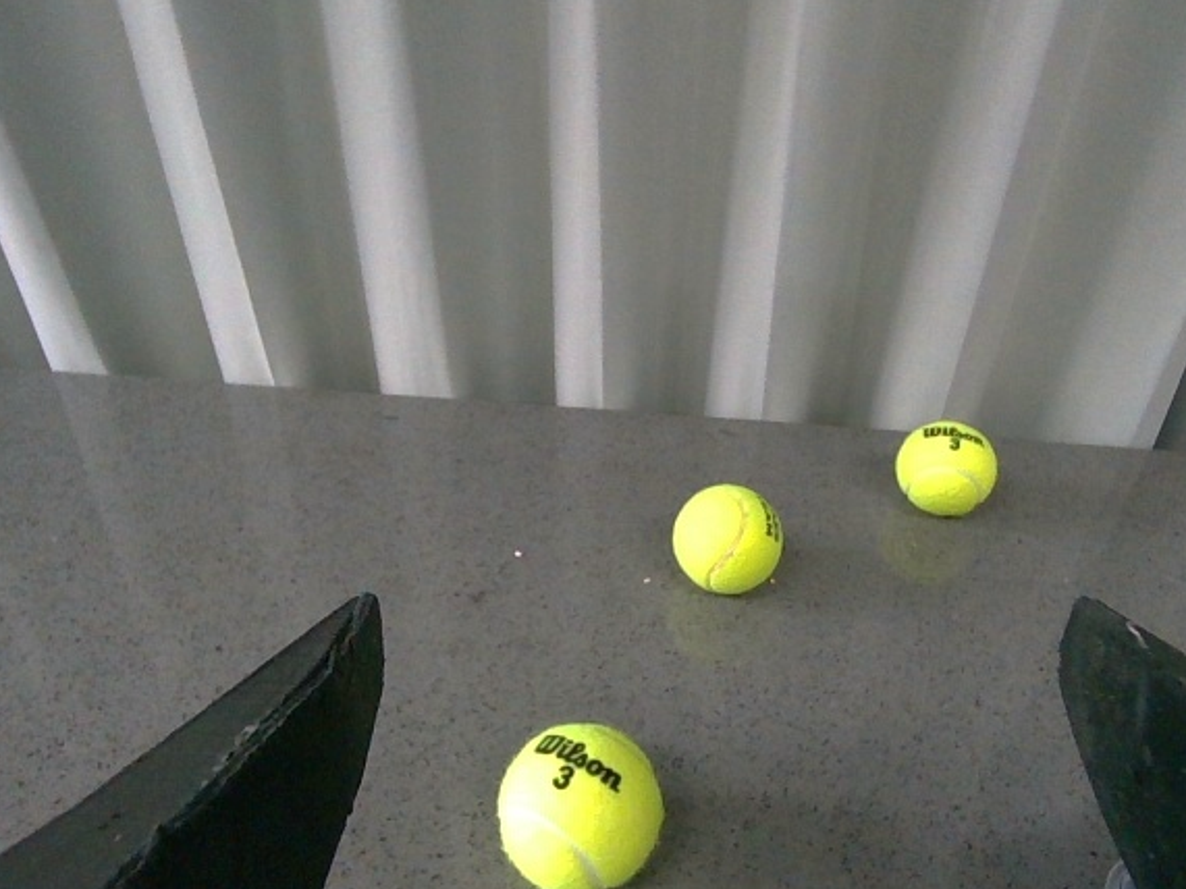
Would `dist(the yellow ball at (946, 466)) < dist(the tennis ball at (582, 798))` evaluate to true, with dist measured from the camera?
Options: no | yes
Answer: no
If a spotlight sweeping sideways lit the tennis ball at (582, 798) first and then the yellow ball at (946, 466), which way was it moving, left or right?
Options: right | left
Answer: right
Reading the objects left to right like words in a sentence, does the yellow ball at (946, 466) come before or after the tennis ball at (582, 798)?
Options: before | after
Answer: after
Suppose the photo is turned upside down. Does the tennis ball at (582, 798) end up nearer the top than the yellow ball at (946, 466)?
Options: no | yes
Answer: yes
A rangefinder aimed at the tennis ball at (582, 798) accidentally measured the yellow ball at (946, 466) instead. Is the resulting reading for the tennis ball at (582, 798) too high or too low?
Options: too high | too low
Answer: too high
